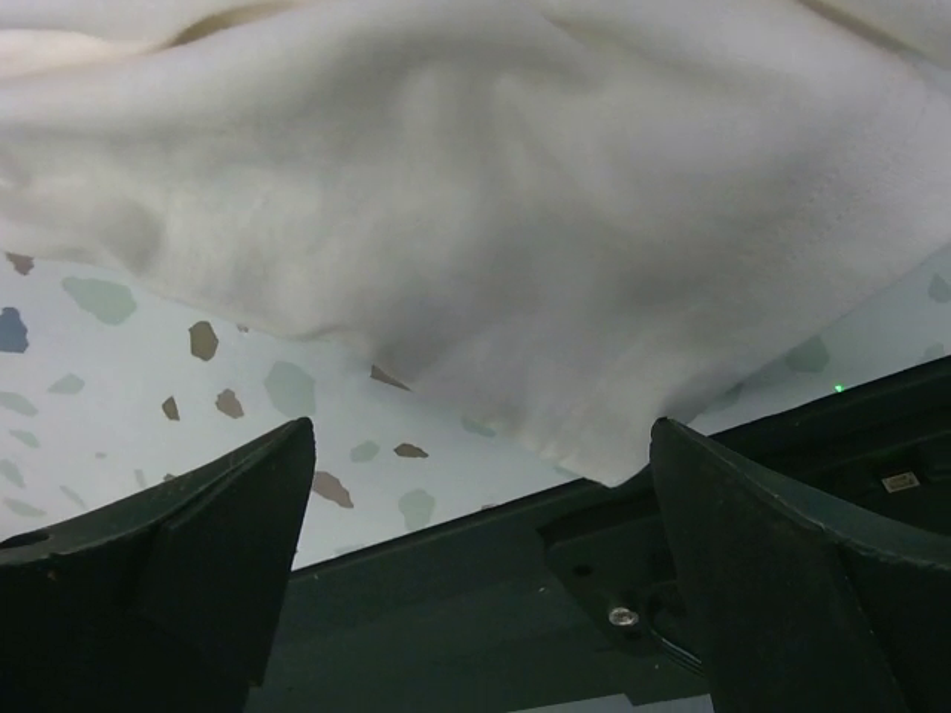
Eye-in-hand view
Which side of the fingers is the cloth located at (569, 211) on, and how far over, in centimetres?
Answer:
2.0 centimetres to the right
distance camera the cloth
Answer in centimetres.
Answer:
roughly 13.0 centimetres
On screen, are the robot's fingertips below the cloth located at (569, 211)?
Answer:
yes
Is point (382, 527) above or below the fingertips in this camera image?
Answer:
below
